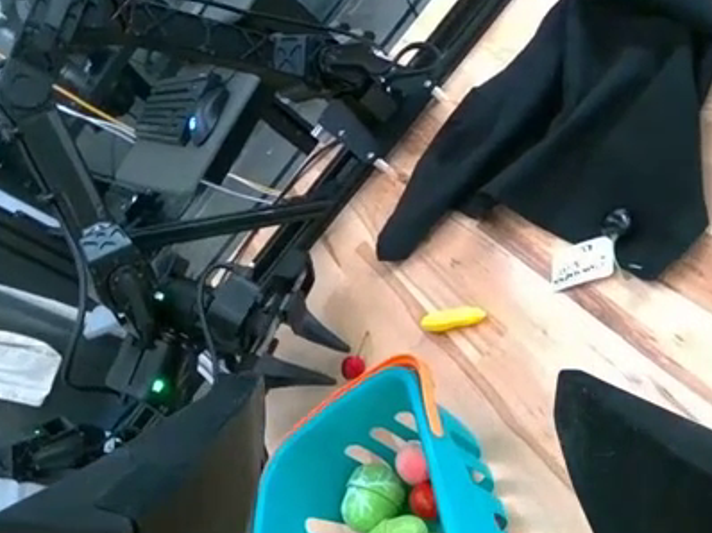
The small white tag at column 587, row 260 is out of line with the gripper, and to fix that it must be moved in the image to the left.
With the camera unmoved, the horizontal direction the black cloth at column 567, row 143 must move in to be centred is left.
the on-screen vertical direction for getting the black cloth at column 567, row 143 to the small white tag is down
